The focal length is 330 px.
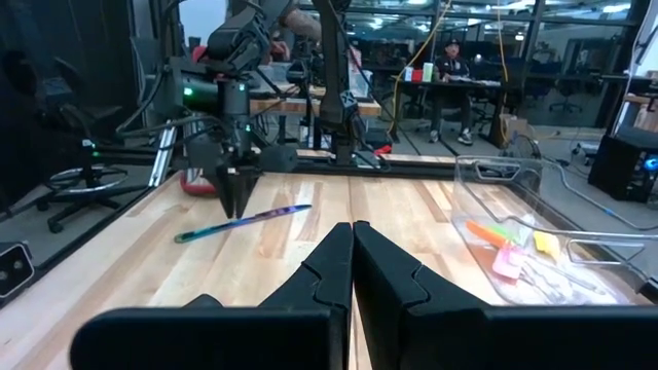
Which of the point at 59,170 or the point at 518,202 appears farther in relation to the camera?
the point at 59,170

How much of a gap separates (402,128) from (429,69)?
0.790m

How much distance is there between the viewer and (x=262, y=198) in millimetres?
619

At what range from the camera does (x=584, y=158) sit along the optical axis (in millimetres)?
3684

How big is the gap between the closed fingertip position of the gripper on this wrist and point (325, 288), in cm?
4.6

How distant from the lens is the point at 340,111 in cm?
67.4

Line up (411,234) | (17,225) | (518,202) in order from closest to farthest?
(411,234)
(518,202)
(17,225)

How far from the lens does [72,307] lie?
1.142 feet

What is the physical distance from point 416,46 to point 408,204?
3727 mm

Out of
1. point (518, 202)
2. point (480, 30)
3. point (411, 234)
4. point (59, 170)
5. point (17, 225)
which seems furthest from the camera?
point (480, 30)

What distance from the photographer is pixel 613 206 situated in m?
2.782

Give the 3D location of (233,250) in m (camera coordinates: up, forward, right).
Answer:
(-0.091, 0.461, -0.128)

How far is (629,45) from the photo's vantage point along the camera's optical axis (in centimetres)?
368.3

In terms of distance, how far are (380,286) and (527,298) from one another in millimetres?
408

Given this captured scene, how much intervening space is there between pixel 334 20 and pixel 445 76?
12.390ft

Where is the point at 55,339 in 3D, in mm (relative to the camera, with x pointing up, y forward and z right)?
(-146, 310, -254)

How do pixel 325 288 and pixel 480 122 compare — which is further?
pixel 480 122

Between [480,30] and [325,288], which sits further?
[480,30]

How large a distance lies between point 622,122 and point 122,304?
4423 mm

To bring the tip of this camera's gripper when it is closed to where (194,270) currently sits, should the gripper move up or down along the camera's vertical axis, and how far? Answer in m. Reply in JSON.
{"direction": "down", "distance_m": 0.090}

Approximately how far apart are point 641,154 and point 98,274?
12.159ft

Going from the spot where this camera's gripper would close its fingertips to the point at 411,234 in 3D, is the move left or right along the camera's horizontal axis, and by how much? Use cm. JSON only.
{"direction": "right", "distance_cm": 12.1}

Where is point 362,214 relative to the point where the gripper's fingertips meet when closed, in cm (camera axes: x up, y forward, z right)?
(-3.4, 47.1, 5.0)

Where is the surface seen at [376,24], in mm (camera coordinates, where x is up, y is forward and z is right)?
(1817, 3800, 567)

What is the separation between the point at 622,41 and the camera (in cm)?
380.0

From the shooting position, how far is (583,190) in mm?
3012

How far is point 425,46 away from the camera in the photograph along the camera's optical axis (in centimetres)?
384.5
